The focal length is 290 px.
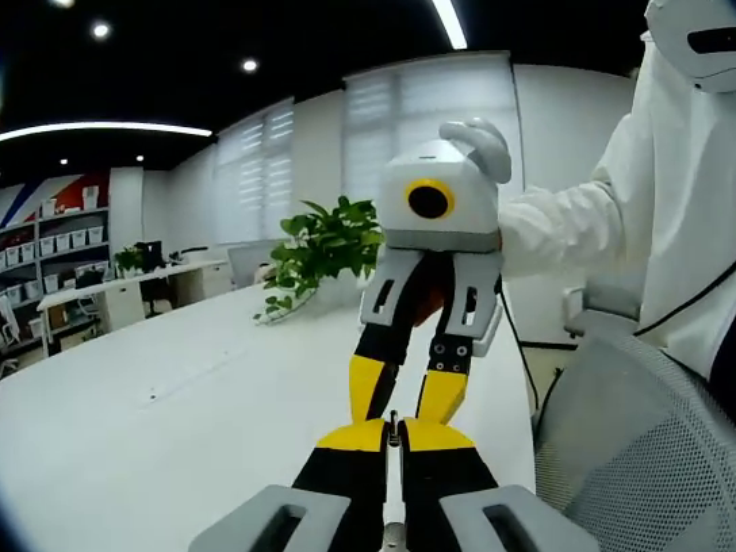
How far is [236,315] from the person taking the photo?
88.6 centimetres

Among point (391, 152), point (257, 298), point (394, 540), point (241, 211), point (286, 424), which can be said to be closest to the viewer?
point (394, 540)

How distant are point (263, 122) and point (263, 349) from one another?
377.8cm

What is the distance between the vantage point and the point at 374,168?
2692 millimetres

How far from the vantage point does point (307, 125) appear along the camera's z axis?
117.71 inches

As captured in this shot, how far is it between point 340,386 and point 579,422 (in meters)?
0.364

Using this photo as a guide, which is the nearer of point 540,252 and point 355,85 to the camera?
point 540,252

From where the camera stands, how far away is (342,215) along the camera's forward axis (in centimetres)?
95.5

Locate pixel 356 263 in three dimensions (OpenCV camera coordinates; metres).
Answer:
(-0.036, -0.041, 0.898)

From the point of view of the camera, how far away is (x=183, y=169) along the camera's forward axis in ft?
14.671

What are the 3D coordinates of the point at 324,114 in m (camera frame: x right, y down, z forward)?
(-0.524, -1.846, 2.868)

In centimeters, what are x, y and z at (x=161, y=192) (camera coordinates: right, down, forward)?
(-427.3, -177.9, 460.0)

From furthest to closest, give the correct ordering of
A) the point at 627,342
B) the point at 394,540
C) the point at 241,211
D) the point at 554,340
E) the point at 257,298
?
the point at 241,211 > the point at 554,340 > the point at 257,298 > the point at 627,342 > the point at 394,540

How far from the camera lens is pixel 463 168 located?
138 millimetres

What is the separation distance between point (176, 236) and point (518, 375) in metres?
5.916

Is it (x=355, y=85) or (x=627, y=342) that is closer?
(x=627, y=342)

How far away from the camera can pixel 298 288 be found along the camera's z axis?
0.844m

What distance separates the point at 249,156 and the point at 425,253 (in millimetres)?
4105

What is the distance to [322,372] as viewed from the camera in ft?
1.644

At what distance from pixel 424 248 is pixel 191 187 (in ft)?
18.116

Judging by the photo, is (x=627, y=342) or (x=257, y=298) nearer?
(x=627, y=342)

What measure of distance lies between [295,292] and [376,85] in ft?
8.823

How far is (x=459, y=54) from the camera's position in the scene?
2084mm
